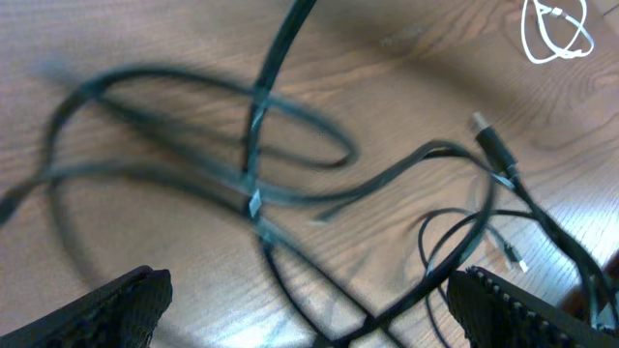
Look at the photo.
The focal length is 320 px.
Find the distance between point <163, 172> and point <429, 328>. Give it in centimeters.

31.7 cm

Find the distance between point <7, 197> and point <175, 169>. Give it in centimeters.

13.2 cm

Find the distance between point <273, 90> and point <466, 287>. Give it in centimeters.

32.1 cm

Depth comparison between point <7, 197> and point <415, 36>: which is farther?

point <415, 36>

I'd like the distance from the camera to point <163, 172>. Give it in centimeters.

30.2 cm

Out of point <273, 90> and point <175, 169>, which one is the farther away?

point <273, 90>

